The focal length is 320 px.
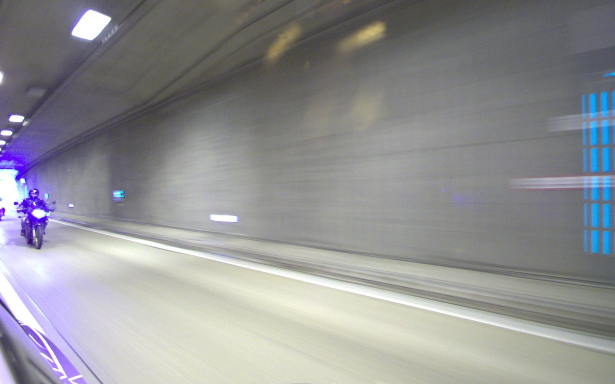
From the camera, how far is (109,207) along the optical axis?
17423mm

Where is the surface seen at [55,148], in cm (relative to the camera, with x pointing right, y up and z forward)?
(-1838, 308, 2376)

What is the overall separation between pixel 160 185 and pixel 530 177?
1217 cm

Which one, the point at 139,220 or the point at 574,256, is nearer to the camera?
the point at 574,256

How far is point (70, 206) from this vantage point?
2363 cm

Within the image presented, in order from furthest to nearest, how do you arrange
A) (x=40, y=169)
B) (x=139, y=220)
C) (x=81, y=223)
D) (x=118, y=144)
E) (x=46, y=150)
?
(x=40, y=169)
(x=46, y=150)
(x=81, y=223)
(x=118, y=144)
(x=139, y=220)

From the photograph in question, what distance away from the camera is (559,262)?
14.8 feet

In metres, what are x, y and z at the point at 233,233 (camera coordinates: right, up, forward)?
(-2.10, -1.24, 9.70)

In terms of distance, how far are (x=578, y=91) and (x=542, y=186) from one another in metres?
1.32

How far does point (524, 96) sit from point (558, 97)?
1.36 feet

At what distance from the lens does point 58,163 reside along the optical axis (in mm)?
26237

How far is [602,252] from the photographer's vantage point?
4214 mm

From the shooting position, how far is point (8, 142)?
21770 mm

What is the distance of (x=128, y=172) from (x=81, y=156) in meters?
8.65

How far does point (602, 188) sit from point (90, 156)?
75.3ft

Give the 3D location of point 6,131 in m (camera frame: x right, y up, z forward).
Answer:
(-16.75, 3.25, 18.05)

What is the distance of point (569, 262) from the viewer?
4.40 metres

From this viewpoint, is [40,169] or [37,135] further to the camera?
[40,169]

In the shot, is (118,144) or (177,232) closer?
(177,232)

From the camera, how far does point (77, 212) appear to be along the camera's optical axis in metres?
22.3

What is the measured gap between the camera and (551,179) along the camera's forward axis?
4.56m

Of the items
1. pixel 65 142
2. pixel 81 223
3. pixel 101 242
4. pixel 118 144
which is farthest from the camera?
pixel 65 142

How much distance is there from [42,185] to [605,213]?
41.5 meters
